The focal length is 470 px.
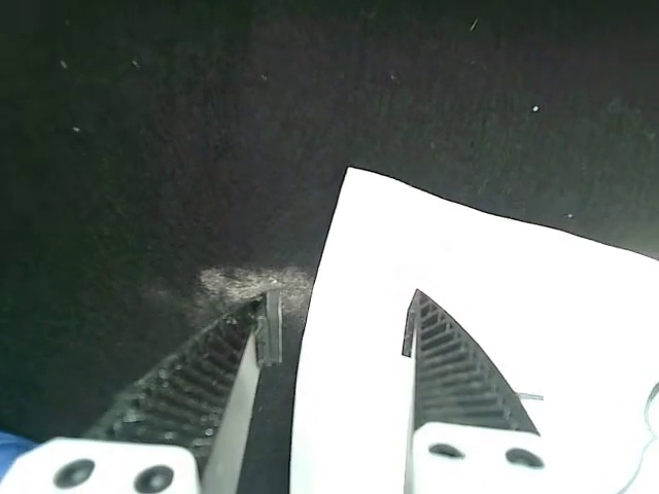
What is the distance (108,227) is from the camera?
0.478 ft

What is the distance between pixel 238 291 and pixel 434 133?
77 mm

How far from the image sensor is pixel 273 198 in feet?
0.471

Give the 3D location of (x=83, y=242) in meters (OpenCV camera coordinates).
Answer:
(-0.073, 0.001, 0.146)

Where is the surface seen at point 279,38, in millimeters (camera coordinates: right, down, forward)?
(-12, -61, 141)

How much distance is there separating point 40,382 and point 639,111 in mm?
202

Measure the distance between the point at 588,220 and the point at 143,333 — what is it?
5.53 inches

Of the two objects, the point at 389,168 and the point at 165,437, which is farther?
the point at 389,168

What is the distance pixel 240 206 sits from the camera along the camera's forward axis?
0.144 meters

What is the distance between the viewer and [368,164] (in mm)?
142

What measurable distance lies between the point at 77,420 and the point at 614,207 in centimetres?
17.9

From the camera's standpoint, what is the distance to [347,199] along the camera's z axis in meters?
0.143

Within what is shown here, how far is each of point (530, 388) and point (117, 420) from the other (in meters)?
0.122

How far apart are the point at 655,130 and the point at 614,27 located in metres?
0.033

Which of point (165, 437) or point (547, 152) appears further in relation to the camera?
point (547, 152)

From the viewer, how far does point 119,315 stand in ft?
0.483

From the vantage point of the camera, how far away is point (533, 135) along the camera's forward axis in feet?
0.460

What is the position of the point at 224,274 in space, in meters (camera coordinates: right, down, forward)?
(-0.029, 0.011, 0.146)

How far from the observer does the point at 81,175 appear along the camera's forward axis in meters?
0.145

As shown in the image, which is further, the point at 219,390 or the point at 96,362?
the point at 96,362

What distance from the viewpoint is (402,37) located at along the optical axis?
5.52 inches
